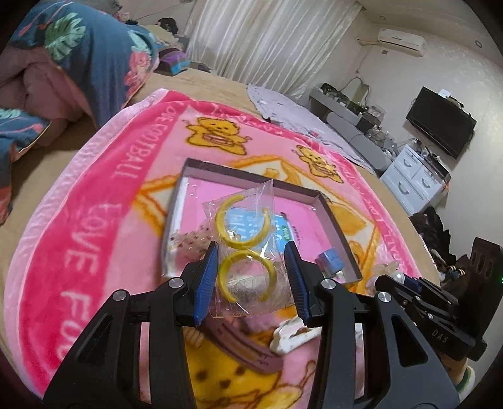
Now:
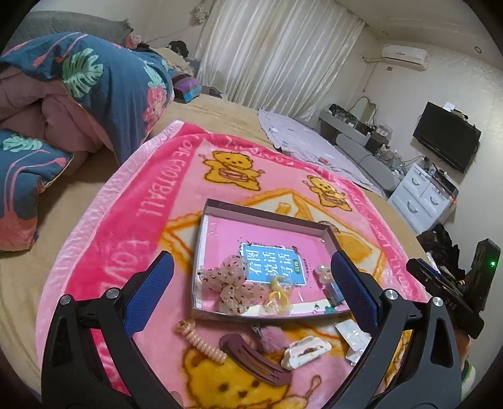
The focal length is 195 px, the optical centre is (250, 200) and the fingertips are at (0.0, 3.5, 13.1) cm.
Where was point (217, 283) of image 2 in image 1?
[194, 249]
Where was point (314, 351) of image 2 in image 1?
[309, 331]
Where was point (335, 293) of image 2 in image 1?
[329, 263]
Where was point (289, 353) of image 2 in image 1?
[279, 333]
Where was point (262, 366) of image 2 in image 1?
[247, 350]
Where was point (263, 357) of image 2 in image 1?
[248, 339]
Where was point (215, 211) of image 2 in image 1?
[195, 173]
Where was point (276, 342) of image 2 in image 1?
[263, 320]
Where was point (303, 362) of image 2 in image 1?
[296, 345]
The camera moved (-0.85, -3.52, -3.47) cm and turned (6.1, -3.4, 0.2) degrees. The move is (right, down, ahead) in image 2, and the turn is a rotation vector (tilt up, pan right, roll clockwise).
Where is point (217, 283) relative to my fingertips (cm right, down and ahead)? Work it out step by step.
Same point in image 1: (194, 249)
Lens distortion: too large to triangulate
Depth ≈ 23.8 cm
Right of the camera ≈ -4.4 cm
Down from the camera ≈ 10.9 cm
Offset = (right, down, depth) - fingertips = (-4.4, 10.9, 23.8) - (0.0, 3.5, 13.1) = (-4.4, 7.4, 10.7) cm
Between the fingers? no
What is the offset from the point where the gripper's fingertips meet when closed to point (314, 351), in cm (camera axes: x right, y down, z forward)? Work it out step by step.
Same point in image 1: (309, 331)
Lens distortion: too large to triangulate
Depth ≈ 19.6 cm
Right of the camera ≈ 8.8 cm
Down from the camera ≈ 20.7 cm
Offset = (right, down, depth) - fingertips = (8.8, 20.7, 19.6) - (0.0, 3.5, 13.1) = (8.8, 17.2, 6.5) cm
Between the fingers? no
